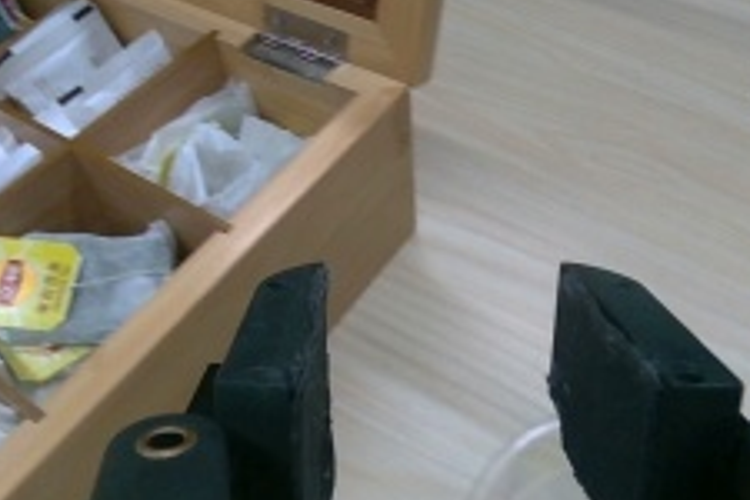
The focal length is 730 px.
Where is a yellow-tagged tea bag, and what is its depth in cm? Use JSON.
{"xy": [25, 271], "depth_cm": 21.7}
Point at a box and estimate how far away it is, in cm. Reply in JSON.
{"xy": [325, 41], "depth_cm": 25.4}
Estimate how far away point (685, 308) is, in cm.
26.7
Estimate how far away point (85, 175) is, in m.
0.240
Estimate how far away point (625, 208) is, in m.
0.300
